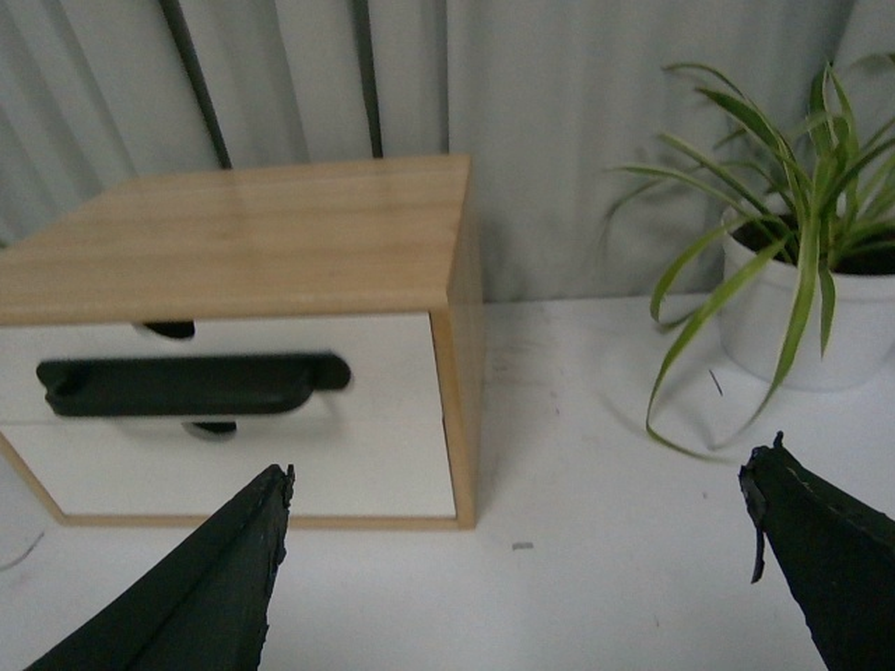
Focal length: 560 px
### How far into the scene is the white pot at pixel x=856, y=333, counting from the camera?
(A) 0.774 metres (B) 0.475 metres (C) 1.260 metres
B

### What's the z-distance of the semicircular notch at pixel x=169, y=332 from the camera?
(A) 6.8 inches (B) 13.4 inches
B

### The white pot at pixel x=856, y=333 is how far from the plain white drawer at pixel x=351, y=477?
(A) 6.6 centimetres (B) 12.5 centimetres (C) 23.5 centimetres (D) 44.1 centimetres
D

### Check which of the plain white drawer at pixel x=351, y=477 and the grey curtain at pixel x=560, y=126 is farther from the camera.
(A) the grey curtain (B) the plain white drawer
A

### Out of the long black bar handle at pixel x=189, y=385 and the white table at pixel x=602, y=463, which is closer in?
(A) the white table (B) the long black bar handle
B

